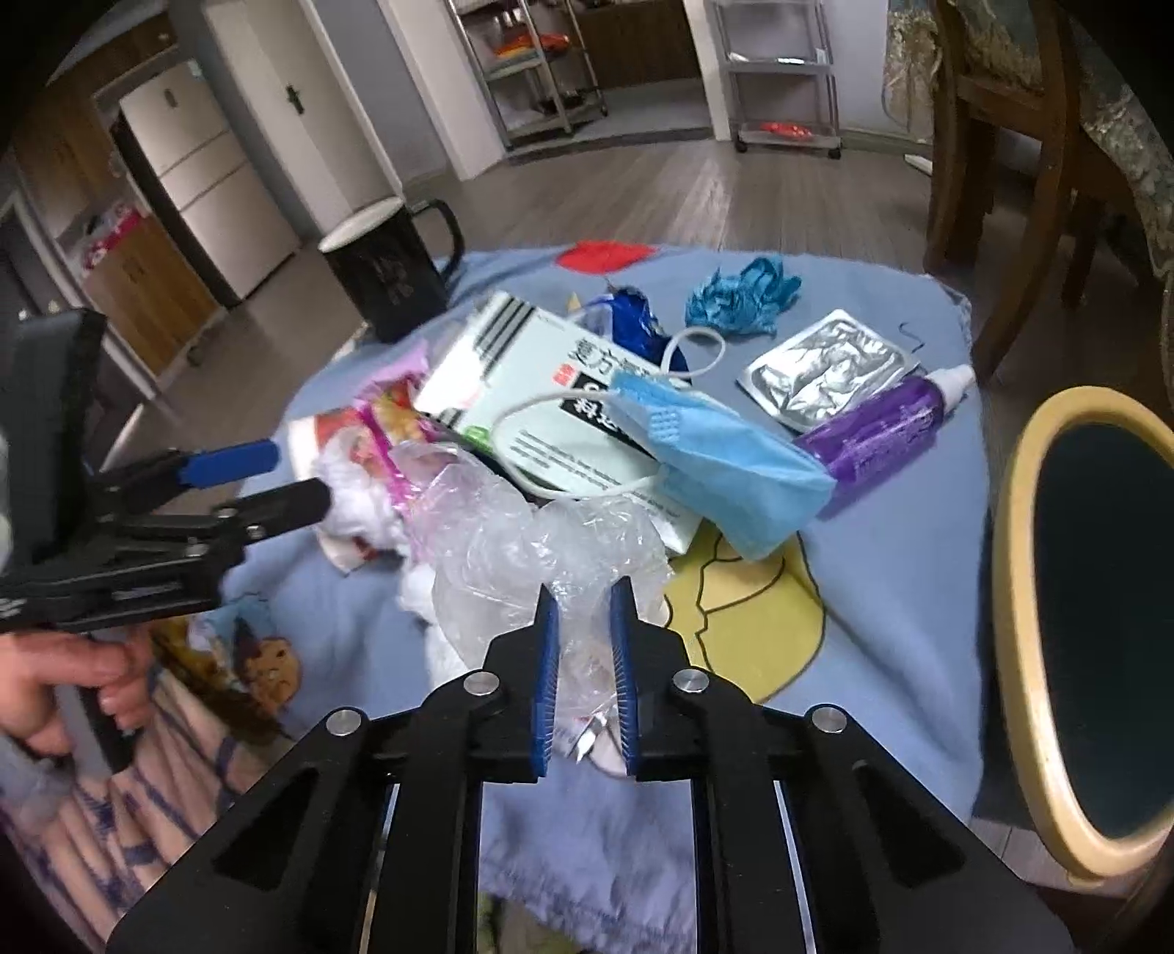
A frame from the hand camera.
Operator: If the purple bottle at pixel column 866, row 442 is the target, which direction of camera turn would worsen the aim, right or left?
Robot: left
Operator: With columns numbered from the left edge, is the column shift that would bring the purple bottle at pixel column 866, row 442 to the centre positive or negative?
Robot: negative
